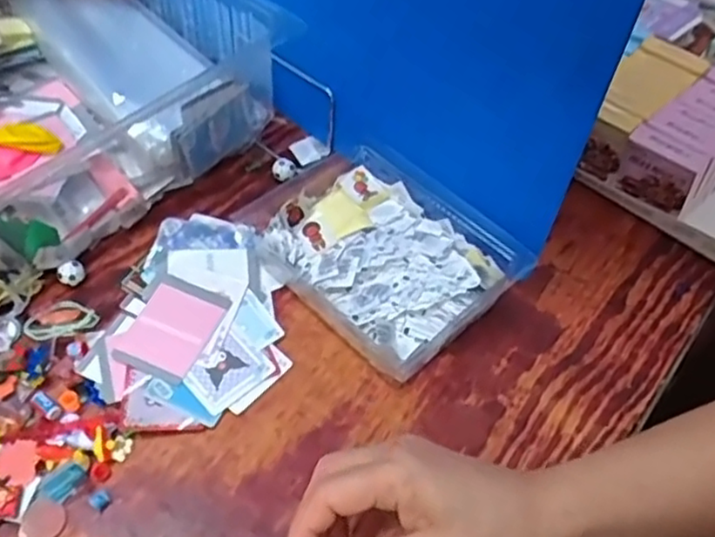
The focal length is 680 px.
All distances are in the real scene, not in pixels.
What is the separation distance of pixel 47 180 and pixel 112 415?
0.221 meters

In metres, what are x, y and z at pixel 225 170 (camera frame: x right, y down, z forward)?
(-0.139, -0.102, 0.712)

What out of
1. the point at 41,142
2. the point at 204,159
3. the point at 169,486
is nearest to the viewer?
the point at 169,486

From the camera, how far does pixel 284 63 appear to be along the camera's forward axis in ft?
2.234

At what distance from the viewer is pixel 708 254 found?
0.636 metres

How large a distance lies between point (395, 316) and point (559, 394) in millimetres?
146

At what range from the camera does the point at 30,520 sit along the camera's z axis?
1.554 feet

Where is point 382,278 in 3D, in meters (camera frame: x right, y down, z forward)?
(0.022, 0.009, 0.585)

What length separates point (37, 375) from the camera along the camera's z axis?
0.544 metres

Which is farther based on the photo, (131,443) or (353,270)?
(353,270)

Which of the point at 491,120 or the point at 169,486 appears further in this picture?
the point at 491,120

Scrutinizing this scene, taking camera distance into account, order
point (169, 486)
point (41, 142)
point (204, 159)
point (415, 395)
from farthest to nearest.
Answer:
1. point (204, 159)
2. point (41, 142)
3. point (415, 395)
4. point (169, 486)

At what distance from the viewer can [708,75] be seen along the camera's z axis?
2.163ft

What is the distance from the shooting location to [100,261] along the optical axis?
0.630m

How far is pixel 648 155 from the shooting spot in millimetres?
606

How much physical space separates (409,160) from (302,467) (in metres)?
0.296

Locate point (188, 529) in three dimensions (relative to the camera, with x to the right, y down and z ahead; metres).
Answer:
(-0.120, 0.185, 0.482)

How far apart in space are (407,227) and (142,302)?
9.56 inches

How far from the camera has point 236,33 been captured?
0.696 m

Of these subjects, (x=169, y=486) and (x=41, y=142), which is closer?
(x=169, y=486)

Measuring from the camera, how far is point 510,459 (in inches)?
20.44

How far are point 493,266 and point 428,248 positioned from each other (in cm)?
5.9

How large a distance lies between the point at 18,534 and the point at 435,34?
466 millimetres
